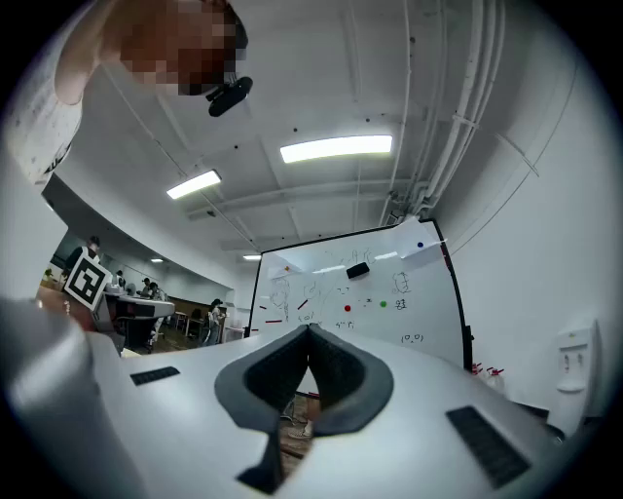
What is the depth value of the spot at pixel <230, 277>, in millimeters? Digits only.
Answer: 4860
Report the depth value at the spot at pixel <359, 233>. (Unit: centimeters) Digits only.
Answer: 84.7
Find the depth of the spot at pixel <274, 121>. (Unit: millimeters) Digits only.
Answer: 1722
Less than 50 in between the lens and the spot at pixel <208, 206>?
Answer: no
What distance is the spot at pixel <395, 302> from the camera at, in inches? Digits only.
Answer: 23.6
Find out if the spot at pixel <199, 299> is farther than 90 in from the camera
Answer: yes
